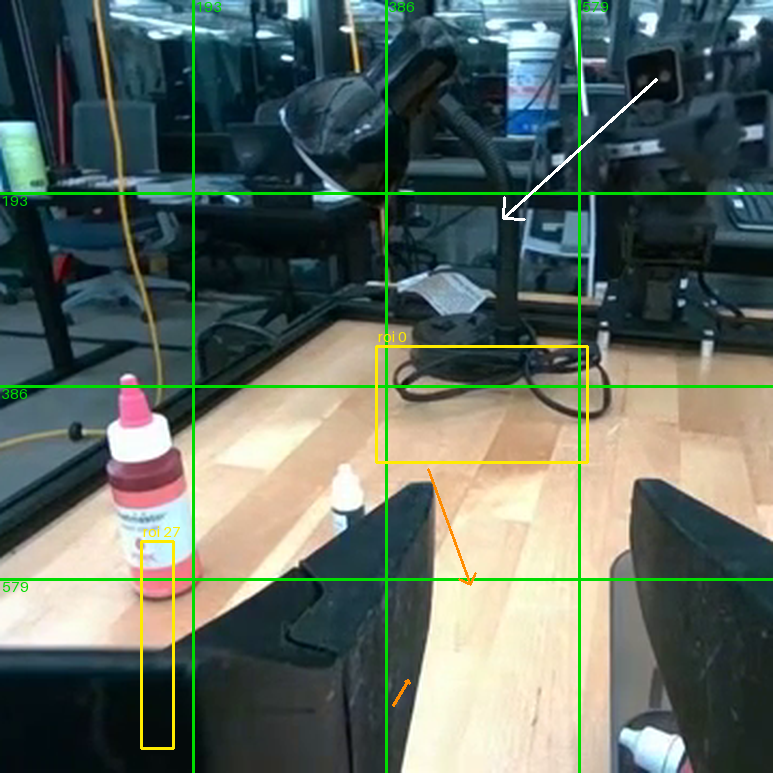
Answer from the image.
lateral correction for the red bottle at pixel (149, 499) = Left
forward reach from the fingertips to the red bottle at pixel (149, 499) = 21 cm
